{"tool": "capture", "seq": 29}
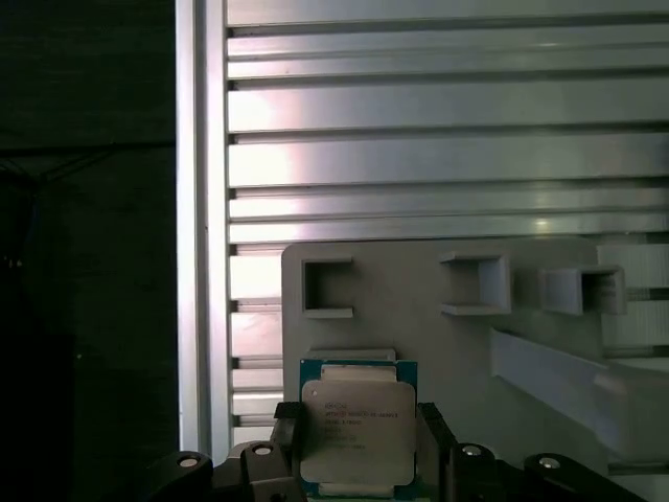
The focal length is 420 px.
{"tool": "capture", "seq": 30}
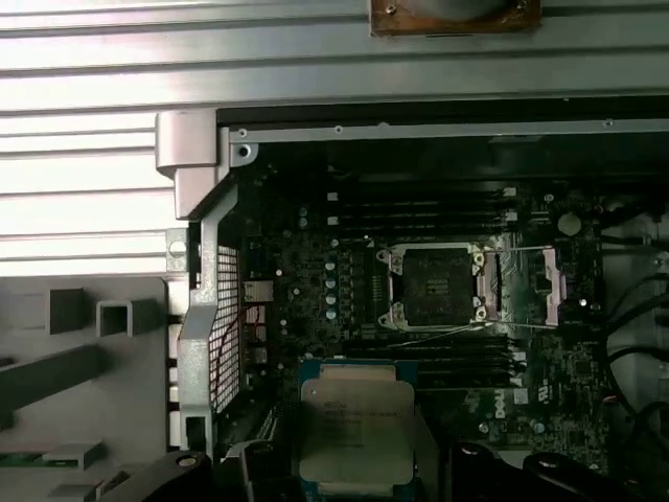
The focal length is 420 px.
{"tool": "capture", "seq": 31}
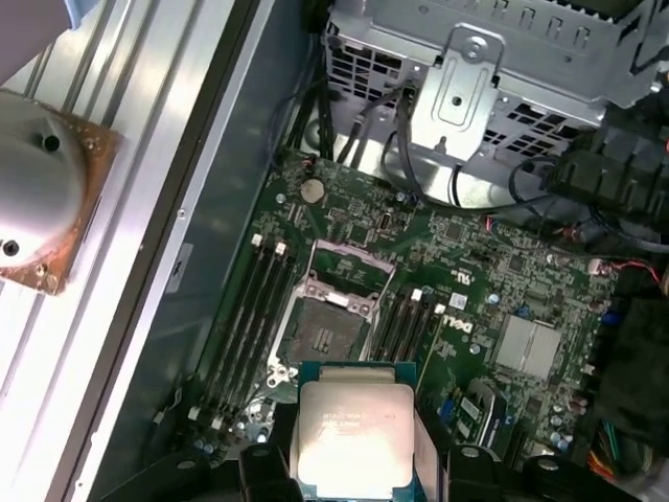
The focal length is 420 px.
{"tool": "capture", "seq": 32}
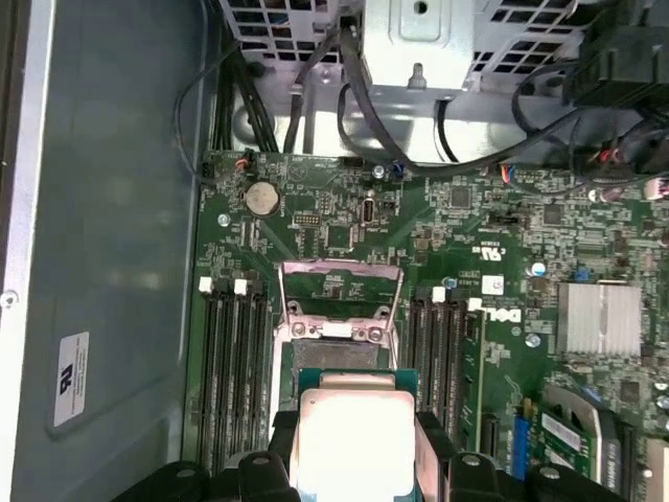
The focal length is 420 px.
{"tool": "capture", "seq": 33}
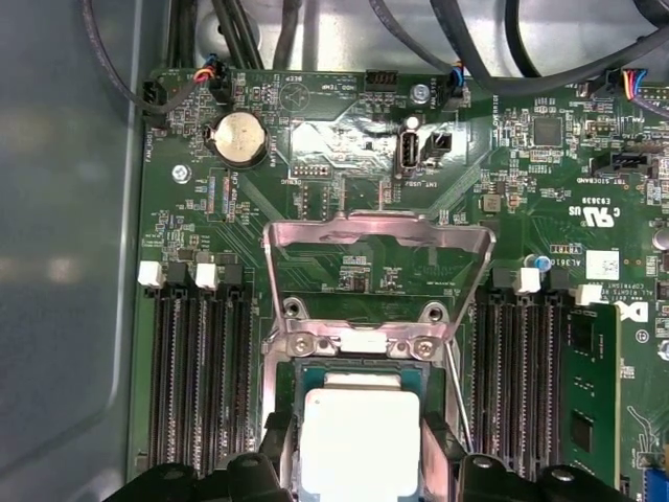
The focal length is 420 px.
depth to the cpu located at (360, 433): 14.9 cm.
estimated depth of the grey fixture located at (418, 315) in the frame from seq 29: 28.3 cm.
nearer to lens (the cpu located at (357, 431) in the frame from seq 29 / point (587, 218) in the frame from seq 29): The cpu located at (357, 431) in the frame from seq 29.
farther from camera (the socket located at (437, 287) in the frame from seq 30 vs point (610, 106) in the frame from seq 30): The socket located at (437, 287) in the frame from seq 30.
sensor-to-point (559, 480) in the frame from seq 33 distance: 9.8 cm.
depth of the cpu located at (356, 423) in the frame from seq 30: 15.2 cm.
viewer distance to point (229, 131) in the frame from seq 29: 29.9 cm.
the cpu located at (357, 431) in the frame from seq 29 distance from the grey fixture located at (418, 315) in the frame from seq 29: 14.3 cm.
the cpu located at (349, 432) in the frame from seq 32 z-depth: 14.8 cm.
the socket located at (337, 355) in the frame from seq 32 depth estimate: 25.0 cm.
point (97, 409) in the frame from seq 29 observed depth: 112.0 cm.
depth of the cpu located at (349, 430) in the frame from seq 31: 15.2 cm.
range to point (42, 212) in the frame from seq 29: 116.1 cm.
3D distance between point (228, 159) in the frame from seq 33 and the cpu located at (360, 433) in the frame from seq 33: 11.4 cm.
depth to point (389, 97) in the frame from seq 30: 38.6 cm.
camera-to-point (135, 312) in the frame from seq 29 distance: 113.6 cm.
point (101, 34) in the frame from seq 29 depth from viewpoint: 119.2 cm.
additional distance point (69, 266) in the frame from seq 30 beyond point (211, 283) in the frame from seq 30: 16.2 cm.
